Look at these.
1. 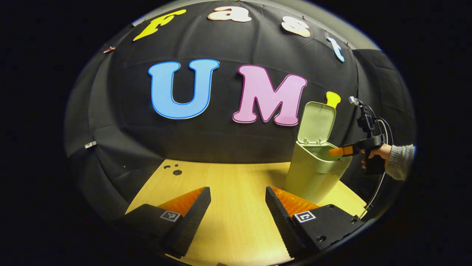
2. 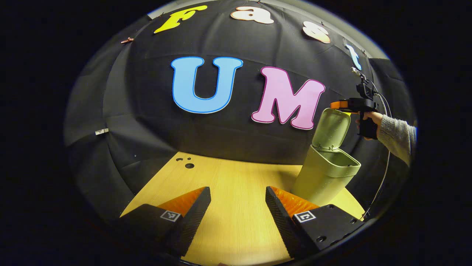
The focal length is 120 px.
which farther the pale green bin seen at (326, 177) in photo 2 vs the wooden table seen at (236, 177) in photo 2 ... the wooden table
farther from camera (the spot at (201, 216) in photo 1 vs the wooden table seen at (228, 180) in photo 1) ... the wooden table seen at (228, 180) in photo 1
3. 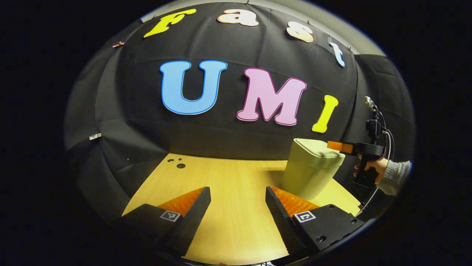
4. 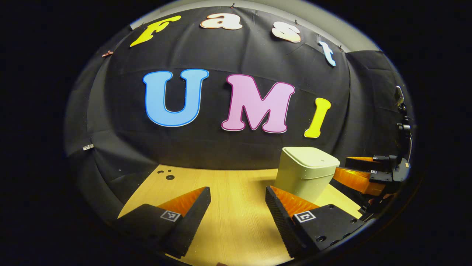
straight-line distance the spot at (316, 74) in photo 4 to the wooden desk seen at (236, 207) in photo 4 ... 86.8 centimetres
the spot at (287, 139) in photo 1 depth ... 64.0 centimetres
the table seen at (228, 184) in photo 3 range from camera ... 53.9 centimetres
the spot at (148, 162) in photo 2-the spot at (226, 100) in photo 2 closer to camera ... the spot at (226, 100) in photo 2
